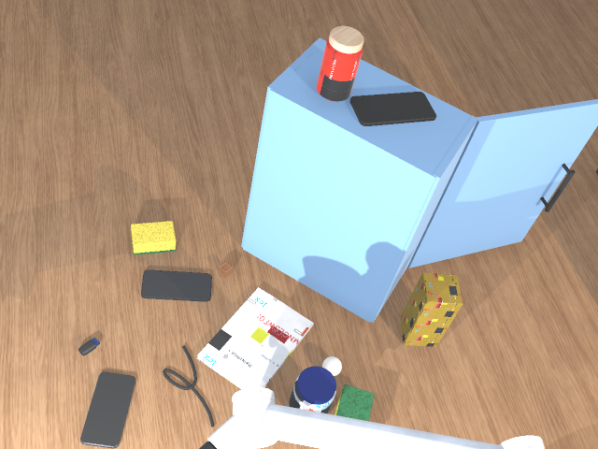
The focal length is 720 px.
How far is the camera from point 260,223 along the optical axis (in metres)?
1.532

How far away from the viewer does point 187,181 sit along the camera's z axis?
1.728 metres

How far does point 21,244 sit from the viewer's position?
5.065 ft

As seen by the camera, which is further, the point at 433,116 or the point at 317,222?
the point at 317,222

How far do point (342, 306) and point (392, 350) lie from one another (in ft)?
0.479

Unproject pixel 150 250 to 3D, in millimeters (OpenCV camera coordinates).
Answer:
(-320, 56, 1570)

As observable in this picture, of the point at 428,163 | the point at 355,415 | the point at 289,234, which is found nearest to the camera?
the point at 428,163

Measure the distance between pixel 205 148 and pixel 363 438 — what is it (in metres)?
0.993

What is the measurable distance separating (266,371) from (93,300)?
0.384 meters

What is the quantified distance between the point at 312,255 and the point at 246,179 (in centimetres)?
34.5

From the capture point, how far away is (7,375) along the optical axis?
136.1cm

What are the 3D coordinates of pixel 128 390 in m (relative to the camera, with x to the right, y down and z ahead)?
(-0.321, 0.313, 1.370)

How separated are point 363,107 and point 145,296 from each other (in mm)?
609

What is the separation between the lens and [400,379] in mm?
1484

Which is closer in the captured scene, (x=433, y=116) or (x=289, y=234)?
(x=433, y=116)

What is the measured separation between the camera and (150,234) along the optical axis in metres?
1.567

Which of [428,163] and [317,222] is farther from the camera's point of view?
[317,222]

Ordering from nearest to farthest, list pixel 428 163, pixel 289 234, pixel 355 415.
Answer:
pixel 428 163, pixel 355 415, pixel 289 234

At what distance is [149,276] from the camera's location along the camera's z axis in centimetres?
153.5

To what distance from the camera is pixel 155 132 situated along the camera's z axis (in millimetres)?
1811

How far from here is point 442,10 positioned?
7.796 ft

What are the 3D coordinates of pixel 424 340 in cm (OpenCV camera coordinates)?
(26.9, 24.7, 152.1)

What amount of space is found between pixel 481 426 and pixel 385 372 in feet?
0.727
